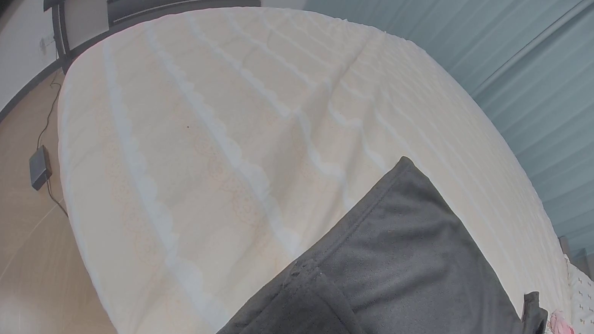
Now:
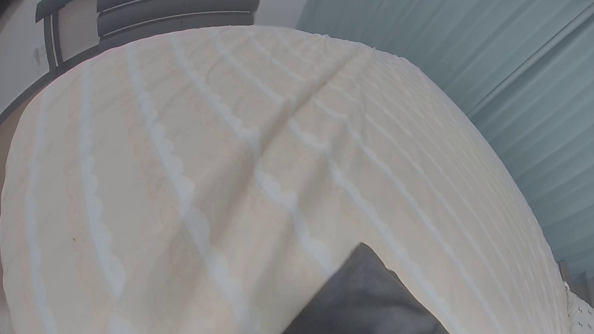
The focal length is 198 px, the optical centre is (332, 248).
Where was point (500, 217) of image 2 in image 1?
[500, 177]
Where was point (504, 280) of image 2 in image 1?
[506, 222]
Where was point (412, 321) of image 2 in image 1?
[442, 216]
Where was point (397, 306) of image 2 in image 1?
[431, 203]
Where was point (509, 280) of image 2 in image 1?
[511, 225]
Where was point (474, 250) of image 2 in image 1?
[479, 191]
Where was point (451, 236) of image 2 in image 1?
[461, 176]
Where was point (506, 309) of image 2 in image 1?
[510, 245]
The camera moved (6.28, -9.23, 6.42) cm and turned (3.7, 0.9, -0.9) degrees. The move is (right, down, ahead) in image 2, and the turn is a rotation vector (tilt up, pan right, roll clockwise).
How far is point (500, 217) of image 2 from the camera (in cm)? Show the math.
In image 1: (500, 177)
Lens distortion: too large to triangulate
Depth ≈ 41.5 cm
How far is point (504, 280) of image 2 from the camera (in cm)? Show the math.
In image 1: (506, 222)
Lens distortion: too large to triangulate
Depth ≈ 30.9 cm
